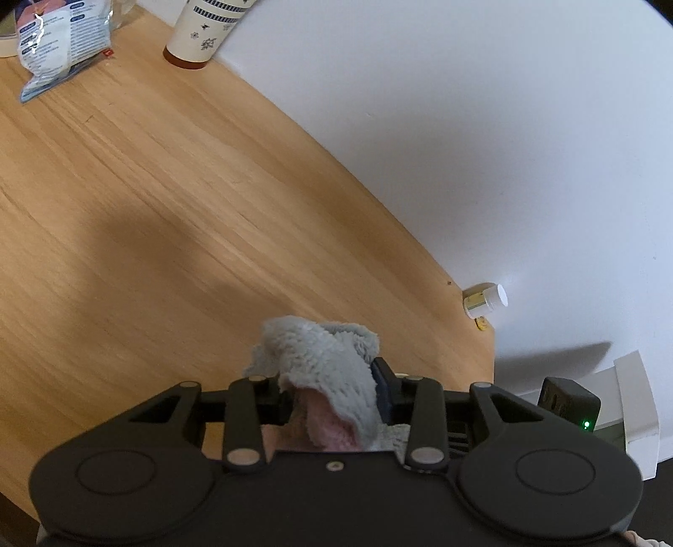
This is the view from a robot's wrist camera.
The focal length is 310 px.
Input: I'd like the distance from the camera to the spot at pixel 118,163. I need it in centimetres. Leave out the unit.
Output: 20.6
Input: I'd like the distance from the camera to the spot at pixel 104,382. I need it in centimetres. Leave out the unit.
Output: 15.6
Input: I'd like the distance from the camera to the spot at pixel 126,251. I need it in centimetres. Leave out the unit.
Output: 19.5
Input: I'd like the distance from the camera to the spot at pixel 322,416. I need it in centimetres. Leave out the unit.
Output: 9.5
